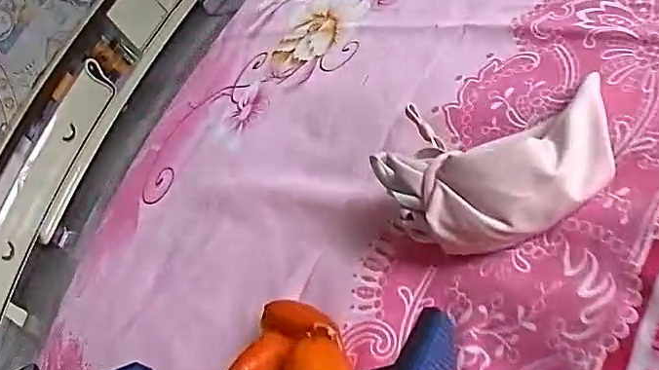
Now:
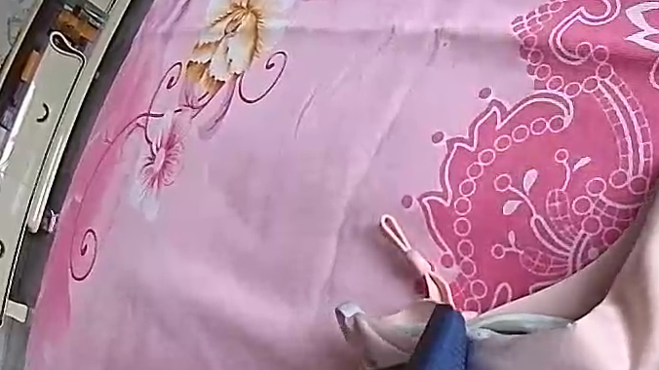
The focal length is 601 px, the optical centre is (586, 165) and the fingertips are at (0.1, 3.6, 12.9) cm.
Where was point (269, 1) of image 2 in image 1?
[345, 12]
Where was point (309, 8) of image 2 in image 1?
[377, 15]
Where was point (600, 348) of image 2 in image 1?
[540, 152]
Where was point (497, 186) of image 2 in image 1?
[489, 97]
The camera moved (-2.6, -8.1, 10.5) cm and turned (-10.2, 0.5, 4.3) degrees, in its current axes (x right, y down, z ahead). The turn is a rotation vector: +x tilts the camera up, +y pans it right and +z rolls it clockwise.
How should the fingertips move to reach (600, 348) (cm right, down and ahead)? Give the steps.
Match in image 1: (540, 152)
Lens distortion: small
With the camera's turn undone = (540, 152) rotated by (10.2, -0.5, -4.3) degrees = (529, 47)
Shift in y = 47 - 348 = -301 px
Pixels from centre = 47 - 165 = -118 px
Depth = (focal length · move down - pixels from centre · move ahead) / shift = (601 · (-8.1) - (-118) · 10.5) / (-301) = (-4868.1 - (-1239)) / (-301) = -3629.1 / (-301) = 12.1 cm
Right of the camera = (x - centre x) · depth / focal length = (600 - 586) · 12.1 / 601 = 0.3 cm
Down from the camera = (y - centre y) · depth / focal length = (348 - 165) · 12.1 / 601 = 3.7 cm
From the fingertips = (right, down, depth) - fingertips = (0.3, 3.7, 12.1) - (0.1, 3.6, 12.9) = (0.2, 0.1, -0.8) cm
If I closed now, would that point be between the fingertips? yes
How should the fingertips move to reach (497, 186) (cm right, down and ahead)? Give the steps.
Match in image 1: (489, 97)
Lens distortion: small
With the camera's turn undone = (489, 97) rotated by (10.2, -0.5, -4.3) degrees = (471, -7)
Shift in y = -7 - 186 = -193 px
Pixels from centre = -7 - 165 = -172 px
Depth = (focal length · move down - pixels from centre · move ahead) / shift = (601 · (-8.1) - (-172) · 10.5) / (-193) = (-4868.1 - (-1806)) / (-193) = -3062.1 / (-193) = 15.9 cm
Right of the camera = (x - centre x) · depth / focal length = (497 - 586) · 15.9 / 601 = -2.4 cm
Down from the camera = (y - centre y) · depth / focal length = (186 - 165) · 15.9 / 601 = 0.6 cm
From the fingertips = (right, down, depth) - fingertips = (-2.4, 0.6, 15.9) - (0.1, 3.6, 12.9) = (-2.5, -3.0, 3.0) cm
If I closed now, would that point be between the fingertips? no
